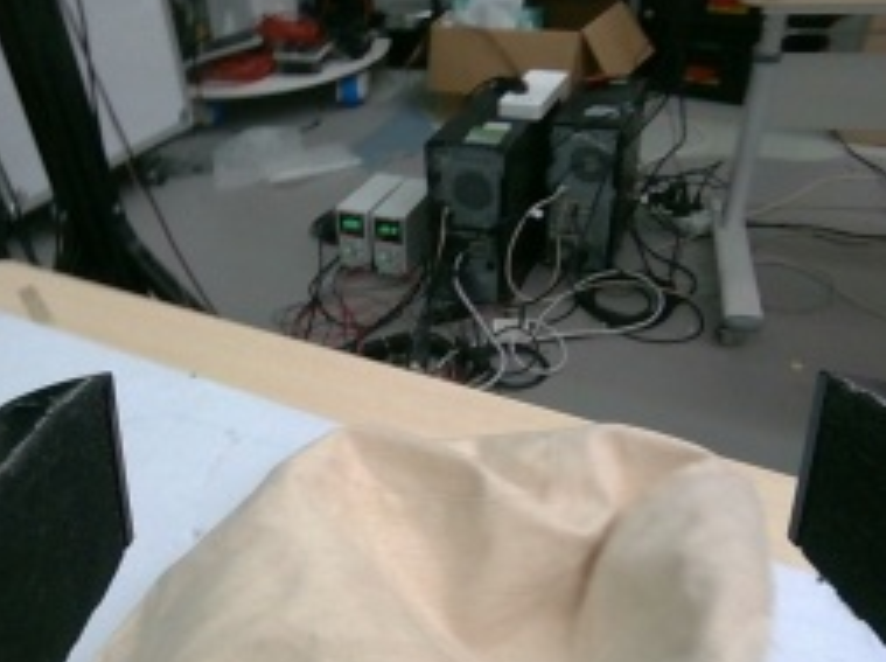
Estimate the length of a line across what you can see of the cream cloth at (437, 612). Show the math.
Physical span ≈ 21.6 cm
Endpoints: (138, 612), (768, 612)
Span in the image = 768 - 138 = 630 px
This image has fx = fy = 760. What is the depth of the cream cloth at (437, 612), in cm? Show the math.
Distance = focal length · physical span / span in the image = 760 · 21.6 / 630 = 26.1 cm
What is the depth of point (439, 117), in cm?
265.1
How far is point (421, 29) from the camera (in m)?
3.03
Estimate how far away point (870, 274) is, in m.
1.68
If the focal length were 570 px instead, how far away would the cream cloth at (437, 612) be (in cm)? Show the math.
Distance = focal length · physical span / span in the image = 570 · 21.6 / 630 = 19.5 cm
